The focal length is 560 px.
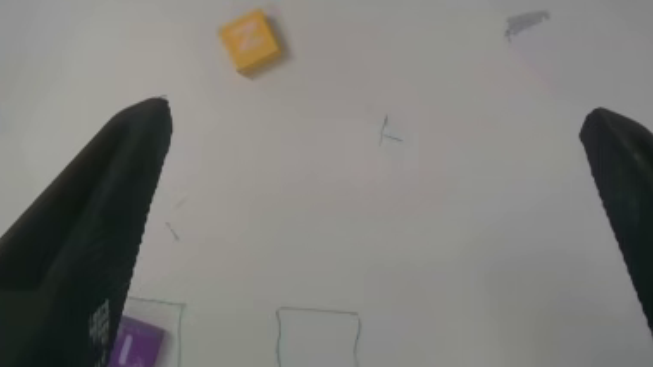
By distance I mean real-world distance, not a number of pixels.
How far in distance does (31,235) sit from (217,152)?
26.9cm

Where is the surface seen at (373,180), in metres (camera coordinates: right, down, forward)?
(0.028, -0.002, 0.340)

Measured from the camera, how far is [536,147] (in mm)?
330

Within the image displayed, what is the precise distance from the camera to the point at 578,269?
326 millimetres

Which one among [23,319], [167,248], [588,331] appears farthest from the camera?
[167,248]

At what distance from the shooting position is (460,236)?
333 millimetres

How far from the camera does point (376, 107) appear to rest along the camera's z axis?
1.118 feet

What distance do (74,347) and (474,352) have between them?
0.943 feet

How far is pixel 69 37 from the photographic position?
36.4cm

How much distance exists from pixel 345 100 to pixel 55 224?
268 mm

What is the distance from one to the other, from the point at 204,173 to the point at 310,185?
0.07 metres

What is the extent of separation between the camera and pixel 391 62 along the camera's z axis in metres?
0.34

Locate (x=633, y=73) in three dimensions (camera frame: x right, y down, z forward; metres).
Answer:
(0.182, -0.065, 0.325)

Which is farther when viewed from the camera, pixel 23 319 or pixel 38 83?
pixel 38 83

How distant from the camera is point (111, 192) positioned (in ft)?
0.31

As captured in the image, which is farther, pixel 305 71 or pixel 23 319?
pixel 305 71

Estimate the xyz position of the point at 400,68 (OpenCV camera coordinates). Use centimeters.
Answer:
(4.6, -7.1, 34.0)

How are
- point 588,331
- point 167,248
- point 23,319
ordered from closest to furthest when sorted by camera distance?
point 23,319 → point 588,331 → point 167,248

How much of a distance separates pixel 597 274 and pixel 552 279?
26mm

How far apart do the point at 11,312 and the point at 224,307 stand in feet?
0.92

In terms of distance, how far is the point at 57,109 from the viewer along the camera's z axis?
36.4 centimetres

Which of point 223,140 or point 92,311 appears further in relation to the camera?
point 223,140

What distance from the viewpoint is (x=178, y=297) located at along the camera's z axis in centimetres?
35.1
